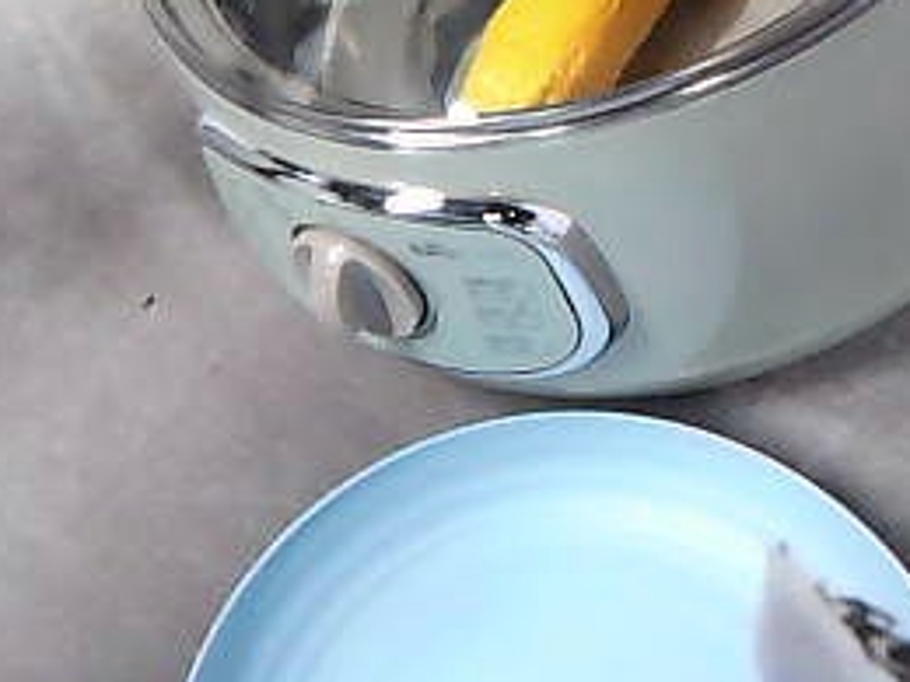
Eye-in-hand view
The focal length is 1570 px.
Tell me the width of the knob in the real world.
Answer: around 3.9 cm
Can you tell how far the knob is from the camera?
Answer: around 39.8 cm
